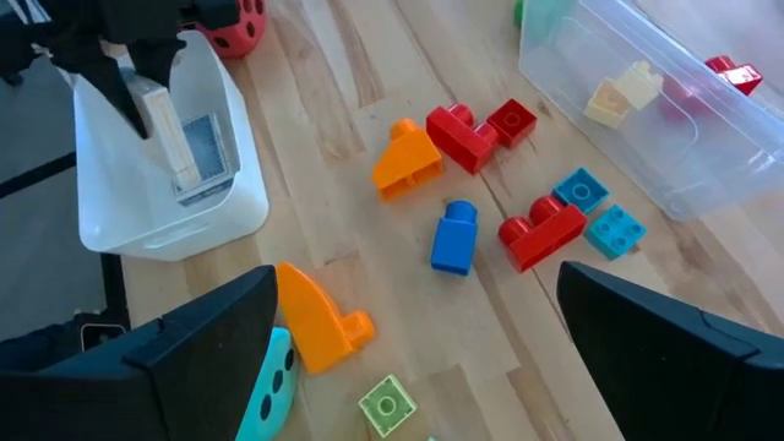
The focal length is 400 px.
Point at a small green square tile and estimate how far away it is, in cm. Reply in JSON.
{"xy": [387, 404], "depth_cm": 30.4}
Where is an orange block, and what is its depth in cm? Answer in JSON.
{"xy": [409, 165], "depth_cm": 35.1}
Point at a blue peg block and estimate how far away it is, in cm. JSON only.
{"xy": [581, 190], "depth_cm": 33.6}
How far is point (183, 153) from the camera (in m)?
0.362
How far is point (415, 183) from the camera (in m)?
0.370
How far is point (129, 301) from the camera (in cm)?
38.8
